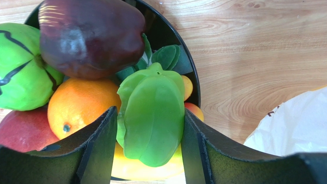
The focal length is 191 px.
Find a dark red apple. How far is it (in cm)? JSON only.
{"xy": [90, 29], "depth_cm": 12.8}
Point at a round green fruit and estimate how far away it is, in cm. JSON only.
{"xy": [4, 67], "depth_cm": 14.9}
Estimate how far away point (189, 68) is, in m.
0.175
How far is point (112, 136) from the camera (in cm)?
12.1
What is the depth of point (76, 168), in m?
0.063
